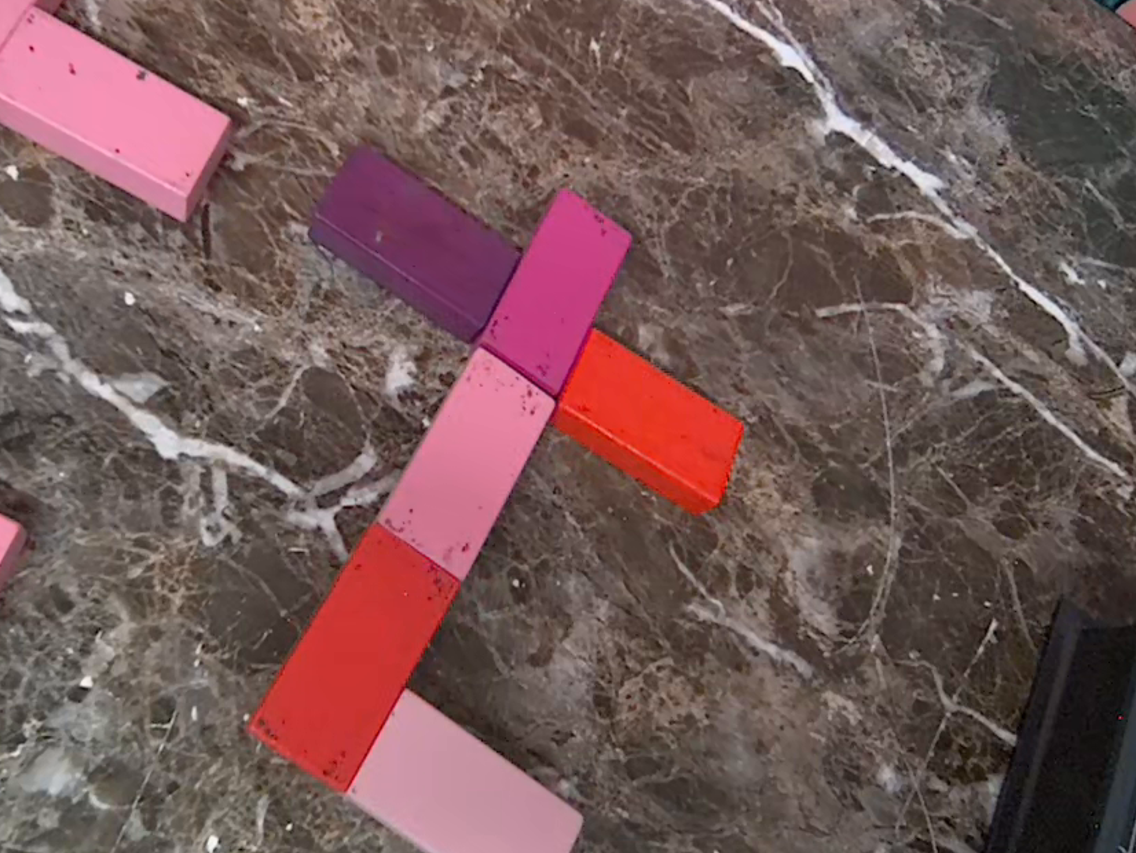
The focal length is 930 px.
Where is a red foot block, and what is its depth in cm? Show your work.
Pixel: (351, 665)
Endpoints: (308, 627), (404, 686)
Size in pixels = sqrt((404 - 308)**2 + (686 - 627)**2) = 113 px
Actual size ~ 2.9 cm
Distance from the camera = focal length * actual size / size in pixels = 930 * 2.9 / 113 = 23.9 cm
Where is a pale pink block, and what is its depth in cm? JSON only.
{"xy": [443, 791], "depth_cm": 24.5}
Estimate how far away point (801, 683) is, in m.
0.30
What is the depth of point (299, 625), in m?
0.26
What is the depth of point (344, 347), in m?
0.28
